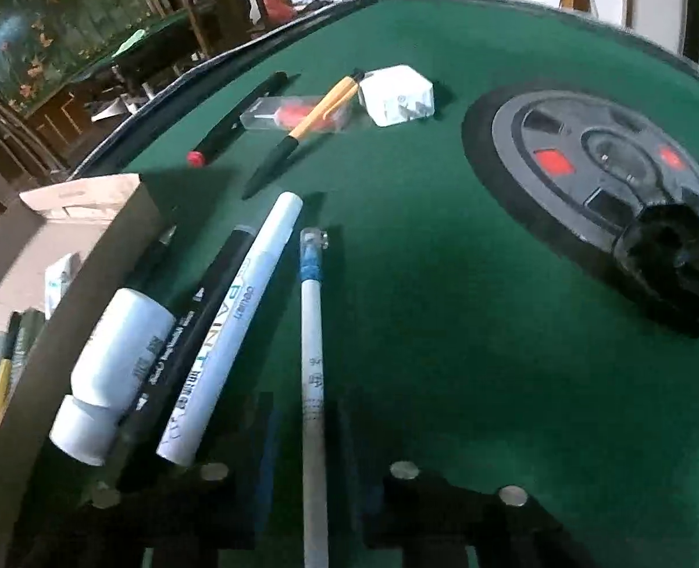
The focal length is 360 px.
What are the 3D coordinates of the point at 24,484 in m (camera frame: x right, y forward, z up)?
(-0.177, 0.110, -0.109)

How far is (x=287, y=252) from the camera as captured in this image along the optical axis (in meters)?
0.179

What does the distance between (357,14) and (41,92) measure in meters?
2.867

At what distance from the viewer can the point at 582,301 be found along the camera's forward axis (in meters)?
0.136

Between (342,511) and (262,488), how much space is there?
4.9 centimetres

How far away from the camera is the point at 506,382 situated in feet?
0.407

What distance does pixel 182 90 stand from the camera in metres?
0.364

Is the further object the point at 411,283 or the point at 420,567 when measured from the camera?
the point at 411,283

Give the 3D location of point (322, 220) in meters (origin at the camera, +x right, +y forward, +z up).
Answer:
(-0.014, 0.188, 0.034)

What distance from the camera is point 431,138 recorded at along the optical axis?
0.217 metres

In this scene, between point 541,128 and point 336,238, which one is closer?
point 336,238

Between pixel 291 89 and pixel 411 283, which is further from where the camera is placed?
pixel 291 89

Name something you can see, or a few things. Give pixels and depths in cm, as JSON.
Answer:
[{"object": "thin white pen", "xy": [314, 360], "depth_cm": 13.3}]

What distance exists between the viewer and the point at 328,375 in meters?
0.138

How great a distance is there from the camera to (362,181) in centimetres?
20.2

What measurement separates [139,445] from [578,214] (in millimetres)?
239

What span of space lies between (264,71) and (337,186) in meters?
0.258

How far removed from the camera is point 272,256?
0.545ft
